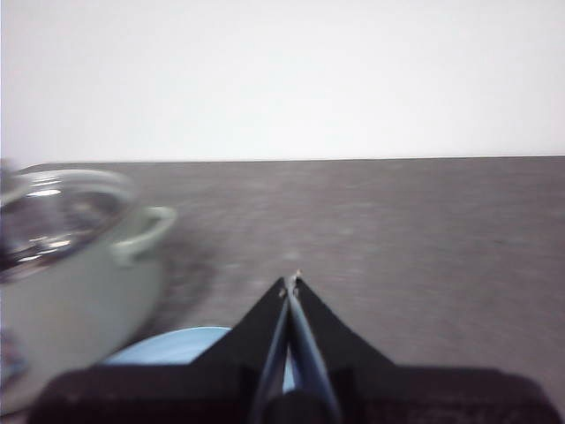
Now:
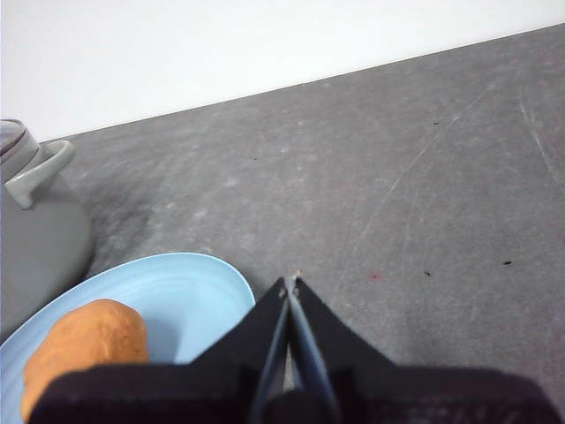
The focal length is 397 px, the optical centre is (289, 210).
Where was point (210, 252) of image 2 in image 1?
hidden
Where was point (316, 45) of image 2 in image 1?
[392, 127]
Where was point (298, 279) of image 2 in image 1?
on the gripper
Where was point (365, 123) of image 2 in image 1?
[429, 222]
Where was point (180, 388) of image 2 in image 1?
on the gripper
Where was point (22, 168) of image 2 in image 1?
[126, 231]
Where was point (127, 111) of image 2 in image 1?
[206, 152]
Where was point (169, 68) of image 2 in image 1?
[252, 123]
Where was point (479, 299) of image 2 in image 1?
out of view
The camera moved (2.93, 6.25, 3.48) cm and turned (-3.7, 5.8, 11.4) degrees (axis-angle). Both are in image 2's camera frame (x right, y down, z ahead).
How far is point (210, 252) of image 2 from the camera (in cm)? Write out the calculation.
Same point in image 1: hidden, so can't triangulate
Depth by eye ≈ 36.9 cm
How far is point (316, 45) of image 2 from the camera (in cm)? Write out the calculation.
Same point in image 1: (392, 127)
Lens distortion: small
With the camera's turn undone = (392, 127) rotated by (3.7, -5.8, -11.4) degrees = (331, 87)
Disparity in y = 87 - 45 = 42 px
Pixels from centre = 87 - 210 = -123 px
Depth = (focal length · move down - pixels from centre · move ahead) / disparity = (397 · 6.25 - (-123) · 3.48) / 42 = (2481.25 - (-428.04)) / 42 = 2909.29 / 42 = 69.3 cm
